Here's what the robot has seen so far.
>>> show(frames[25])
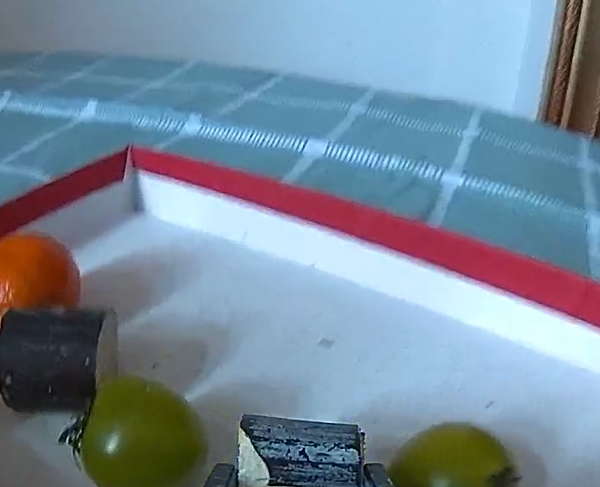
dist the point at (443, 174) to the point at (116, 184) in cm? 19.2 centimeters
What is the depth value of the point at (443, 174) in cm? 38.5 centimeters
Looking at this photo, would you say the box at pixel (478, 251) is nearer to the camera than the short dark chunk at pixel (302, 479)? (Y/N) N
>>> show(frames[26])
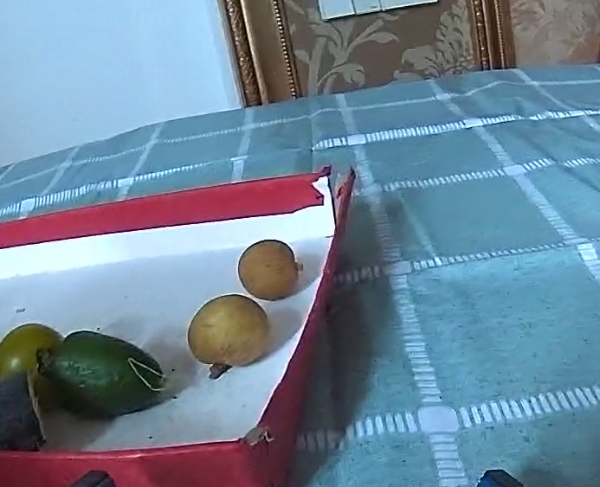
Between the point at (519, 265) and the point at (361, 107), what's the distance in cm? 31.3 centimeters
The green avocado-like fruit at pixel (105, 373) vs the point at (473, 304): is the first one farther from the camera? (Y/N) N
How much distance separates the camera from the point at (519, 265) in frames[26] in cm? 27.7 centimeters
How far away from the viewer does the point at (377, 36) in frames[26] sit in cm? 85.9 centimeters
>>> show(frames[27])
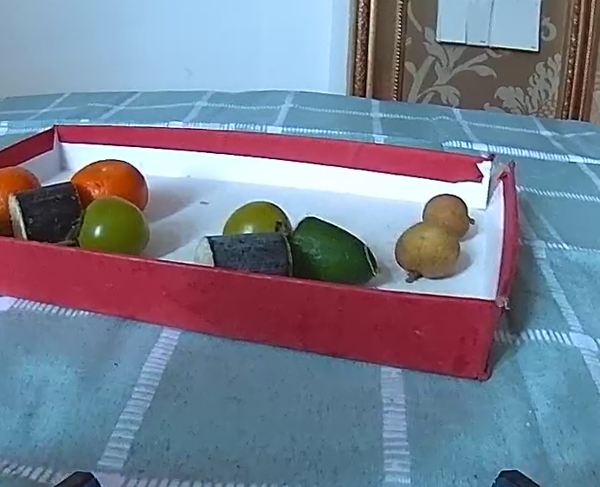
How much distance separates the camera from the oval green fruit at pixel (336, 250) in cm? 28.3 centimeters
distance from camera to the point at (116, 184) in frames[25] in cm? 30.9 centimeters
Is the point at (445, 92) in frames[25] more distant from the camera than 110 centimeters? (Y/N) N
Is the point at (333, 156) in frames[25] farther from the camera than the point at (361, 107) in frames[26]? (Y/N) N
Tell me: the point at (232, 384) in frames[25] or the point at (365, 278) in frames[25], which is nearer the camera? The point at (232, 384) in frames[25]
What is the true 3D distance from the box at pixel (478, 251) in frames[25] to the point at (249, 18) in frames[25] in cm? 61.5 centimeters
